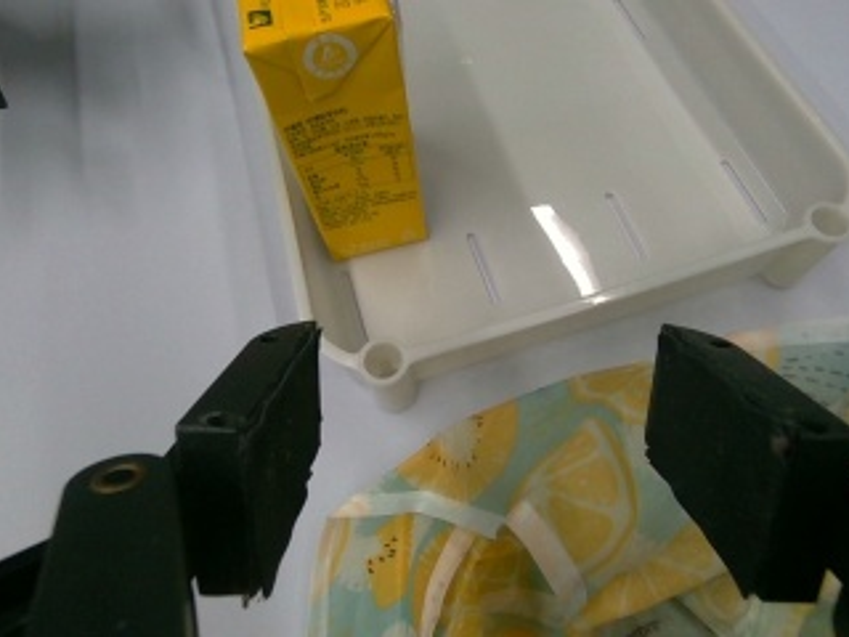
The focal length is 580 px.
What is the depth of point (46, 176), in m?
0.280
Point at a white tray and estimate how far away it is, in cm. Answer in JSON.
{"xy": [638, 173], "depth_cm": 25.6}
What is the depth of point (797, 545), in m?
0.069
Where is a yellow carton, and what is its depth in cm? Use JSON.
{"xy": [319, 43], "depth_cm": 15.2}
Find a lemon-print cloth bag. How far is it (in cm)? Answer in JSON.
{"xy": [521, 534], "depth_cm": 13.3}
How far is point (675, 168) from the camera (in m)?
0.256
